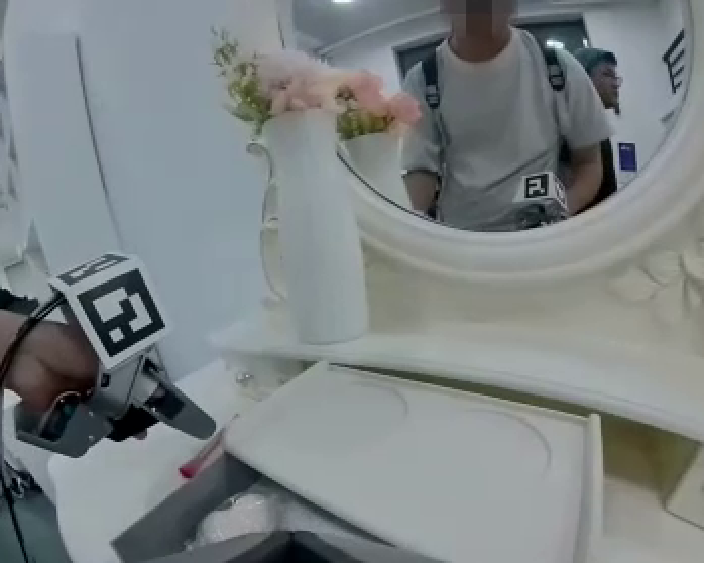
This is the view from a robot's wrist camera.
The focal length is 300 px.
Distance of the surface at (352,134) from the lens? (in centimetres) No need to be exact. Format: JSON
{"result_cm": 44}
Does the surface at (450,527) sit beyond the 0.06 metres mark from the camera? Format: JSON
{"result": true}
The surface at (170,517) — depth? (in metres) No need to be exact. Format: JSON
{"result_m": 0.15}
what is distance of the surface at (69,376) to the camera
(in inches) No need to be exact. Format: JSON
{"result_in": 6}
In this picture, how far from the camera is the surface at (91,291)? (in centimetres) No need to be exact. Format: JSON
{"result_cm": 17}
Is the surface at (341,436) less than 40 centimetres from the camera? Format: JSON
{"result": true}
